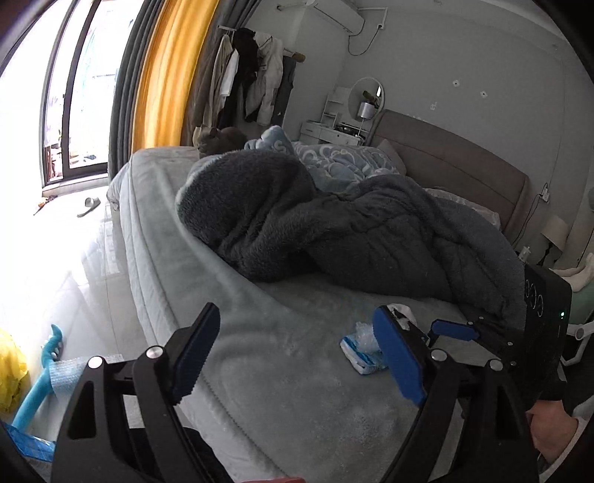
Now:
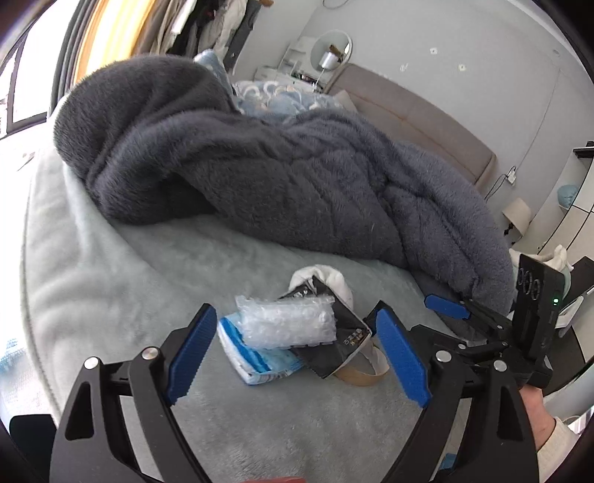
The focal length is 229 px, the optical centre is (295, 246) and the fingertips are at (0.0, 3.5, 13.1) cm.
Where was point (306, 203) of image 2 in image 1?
[382, 262]
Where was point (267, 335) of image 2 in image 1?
[375, 342]
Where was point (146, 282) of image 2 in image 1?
[292, 320]
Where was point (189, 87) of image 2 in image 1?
[292, 179]
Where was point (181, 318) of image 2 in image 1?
[318, 339]
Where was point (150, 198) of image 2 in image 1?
[282, 264]
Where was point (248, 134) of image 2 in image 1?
[342, 217]
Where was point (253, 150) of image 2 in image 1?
[348, 230]
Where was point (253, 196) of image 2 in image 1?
[351, 261]
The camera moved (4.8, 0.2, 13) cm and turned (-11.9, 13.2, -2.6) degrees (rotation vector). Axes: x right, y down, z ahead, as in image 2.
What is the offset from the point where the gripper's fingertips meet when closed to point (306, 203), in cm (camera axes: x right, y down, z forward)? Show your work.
Match in image 1: (382, 262)
Lens distortion: too large to triangulate
Depth ~ 27.0 cm
Right of the camera = (x - centre x) * depth / focal length = (306 - 295) * 27.0 / 229 = 1.3 cm
Down from the camera = (y - centre y) * depth / focal length = (203 - 246) * 27.0 / 229 = -5.1 cm
Offset = (right, down, depth) - fingertips = (1.3, -5.1, 27.0) - (0.0, 3.5, 13.1) = (1.3, -8.6, 13.9) cm
Between the fingers? no
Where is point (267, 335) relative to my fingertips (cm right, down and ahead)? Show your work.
Match in image 1: (375, 342)
Lens distortion: too large to triangulate
Depth ~ 13.8 cm
Right of the camera ~ -1.8 cm
Down from the camera ~ 5.7 cm
Offset = (right, down, depth) - fingertips = (-1.8, 5.7, 13.8) - (0.0, 3.5, 13.1) = (-1.8, 2.2, 0.7) cm
Between the fingers? no
